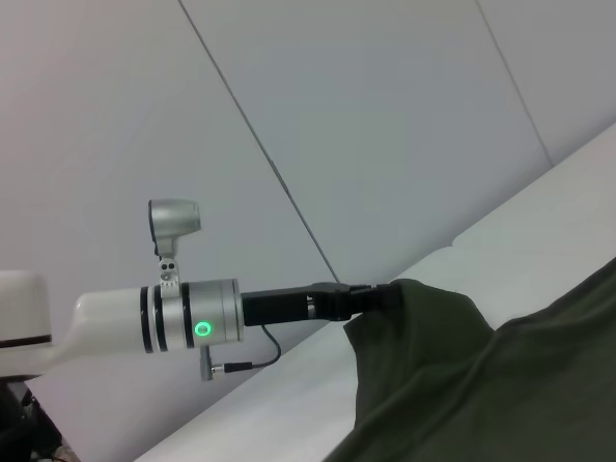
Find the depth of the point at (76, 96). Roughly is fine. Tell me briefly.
The point at (76, 96) is at a depth of 29 inches.

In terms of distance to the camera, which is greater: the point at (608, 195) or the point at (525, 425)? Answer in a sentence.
Of the point at (608, 195) and the point at (525, 425), the one sitting further away is the point at (608, 195).

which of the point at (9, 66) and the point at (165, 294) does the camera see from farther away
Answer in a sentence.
Out of the point at (9, 66) and the point at (165, 294), the one further from the camera is the point at (9, 66).

